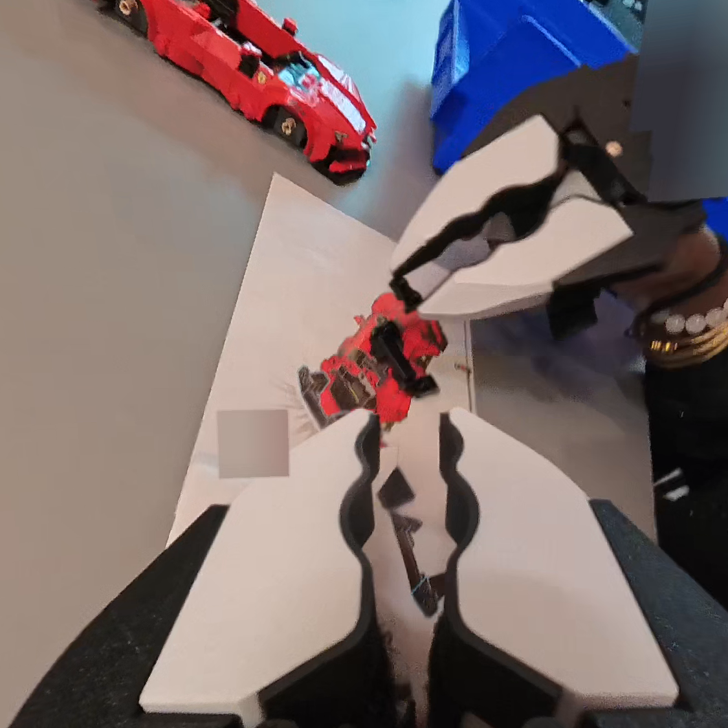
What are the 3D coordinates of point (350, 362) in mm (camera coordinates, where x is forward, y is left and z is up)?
(244, 4, -2)

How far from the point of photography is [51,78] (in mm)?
260

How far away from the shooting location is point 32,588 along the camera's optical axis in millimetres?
138

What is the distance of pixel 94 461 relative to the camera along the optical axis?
0.166 meters

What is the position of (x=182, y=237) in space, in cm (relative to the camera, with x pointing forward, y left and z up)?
(24.1, 7.4, 4.9)

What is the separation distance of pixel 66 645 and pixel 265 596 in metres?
0.094

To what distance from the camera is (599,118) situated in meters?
0.232

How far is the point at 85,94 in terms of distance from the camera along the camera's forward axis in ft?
0.871

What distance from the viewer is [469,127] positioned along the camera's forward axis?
1.202 feet

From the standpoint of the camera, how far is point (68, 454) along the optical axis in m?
0.164

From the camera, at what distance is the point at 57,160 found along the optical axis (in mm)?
234

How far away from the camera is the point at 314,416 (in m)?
0.215

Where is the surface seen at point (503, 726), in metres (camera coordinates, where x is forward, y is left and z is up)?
(0.064, -0.020, -0.051)
